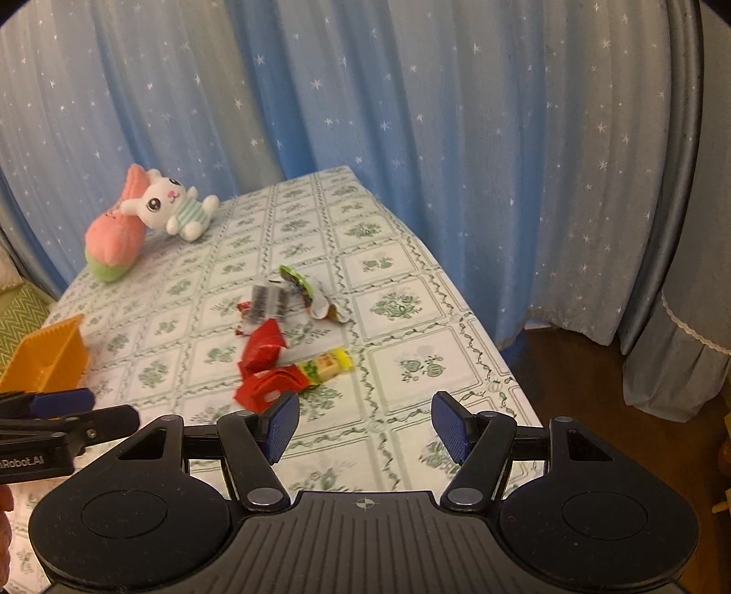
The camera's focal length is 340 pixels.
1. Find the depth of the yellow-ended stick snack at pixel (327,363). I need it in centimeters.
~31.0 centimeters
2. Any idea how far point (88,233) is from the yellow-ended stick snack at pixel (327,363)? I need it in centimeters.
~62.9 centimeters
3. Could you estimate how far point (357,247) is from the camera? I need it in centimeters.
~46.8 centimeters
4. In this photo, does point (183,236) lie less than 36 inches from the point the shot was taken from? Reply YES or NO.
YES
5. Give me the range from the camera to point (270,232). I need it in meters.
~0.563 meters
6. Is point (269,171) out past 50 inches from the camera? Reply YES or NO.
NO
